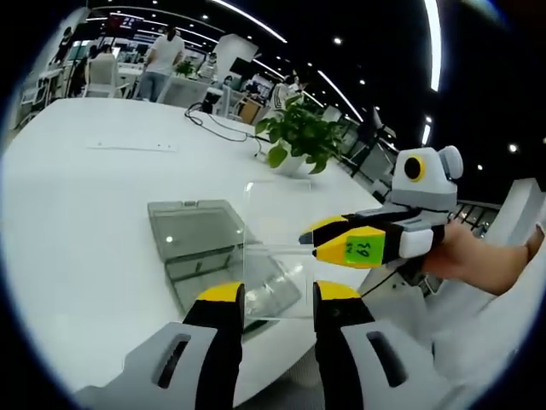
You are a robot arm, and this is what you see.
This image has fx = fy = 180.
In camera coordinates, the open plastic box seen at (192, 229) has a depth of ten inches.
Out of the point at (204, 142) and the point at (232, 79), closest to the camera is the point at (204, 142).
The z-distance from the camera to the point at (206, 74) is one hundred nine inches.
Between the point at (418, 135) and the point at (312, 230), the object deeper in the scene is the point at (418, 135).
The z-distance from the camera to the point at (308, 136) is twenty-four inches.
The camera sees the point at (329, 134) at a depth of twenty-five inches.
